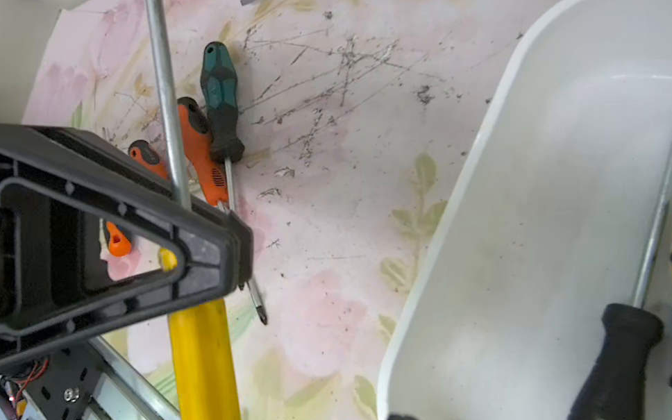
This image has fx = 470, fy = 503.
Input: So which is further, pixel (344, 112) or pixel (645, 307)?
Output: Pixel (344, 112).
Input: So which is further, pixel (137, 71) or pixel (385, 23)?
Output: Pixel (137, 71).
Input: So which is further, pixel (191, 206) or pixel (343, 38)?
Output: Pixel (343, 38).
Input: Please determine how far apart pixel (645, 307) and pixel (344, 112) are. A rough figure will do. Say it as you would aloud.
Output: Twenty centimetres.
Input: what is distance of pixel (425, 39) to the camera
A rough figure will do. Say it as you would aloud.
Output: Thirty-five centimetres.
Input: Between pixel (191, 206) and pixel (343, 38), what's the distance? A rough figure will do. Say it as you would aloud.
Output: Twenty-eight centimetres.
